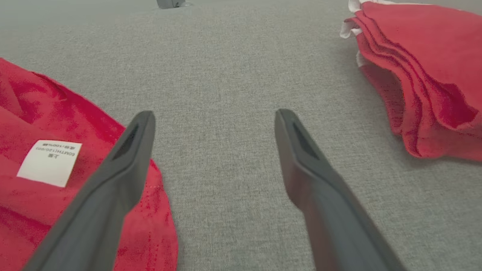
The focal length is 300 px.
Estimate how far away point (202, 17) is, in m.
0.39
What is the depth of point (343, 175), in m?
0.19
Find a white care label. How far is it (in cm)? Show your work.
Position in the image: (49, 161)
Edges: (27, 154), (73, 165)
Span in the image = √((73 - 27)² + (165 - 154)²) = 47 px
Actual span ≈ 2.6 cm
Distance from the camera = focal length × actual span / span in the image = 300 × 2.6 / 47 = 16.6 cm
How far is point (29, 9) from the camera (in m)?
0.72
